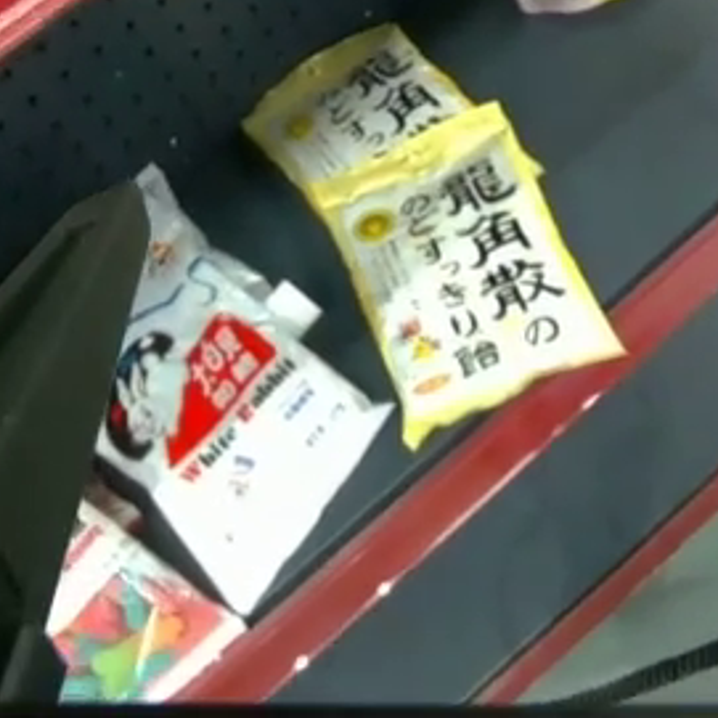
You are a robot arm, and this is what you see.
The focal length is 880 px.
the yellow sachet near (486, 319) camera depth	20 inches
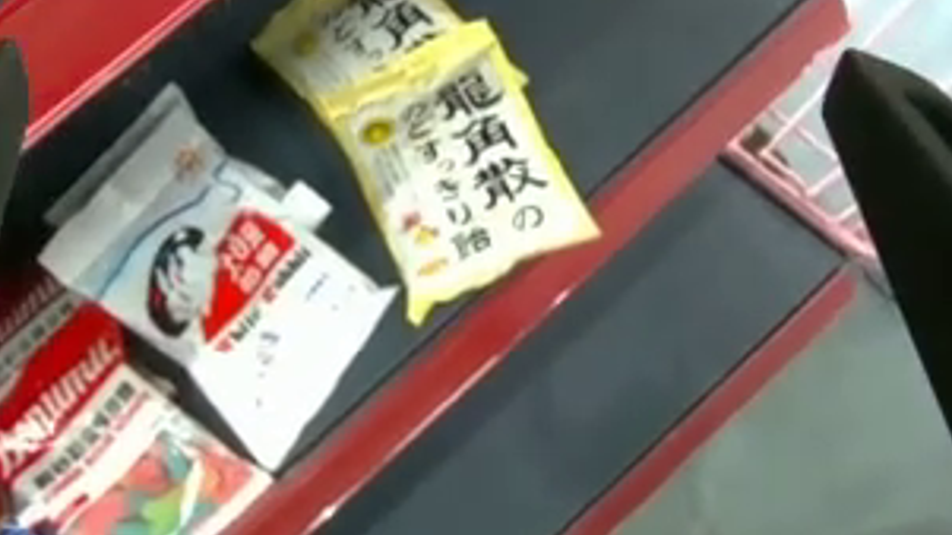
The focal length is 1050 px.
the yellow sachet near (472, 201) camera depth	27 inches
